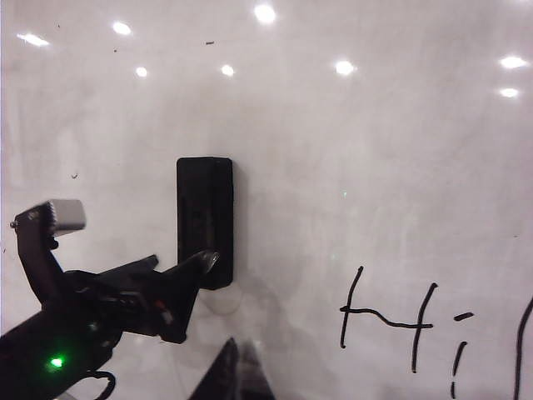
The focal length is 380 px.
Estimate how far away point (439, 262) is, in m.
0.27
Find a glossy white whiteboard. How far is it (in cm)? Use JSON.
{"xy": [391, 168], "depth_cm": 28.5}
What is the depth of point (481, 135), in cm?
25.3
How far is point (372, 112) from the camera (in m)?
0.29
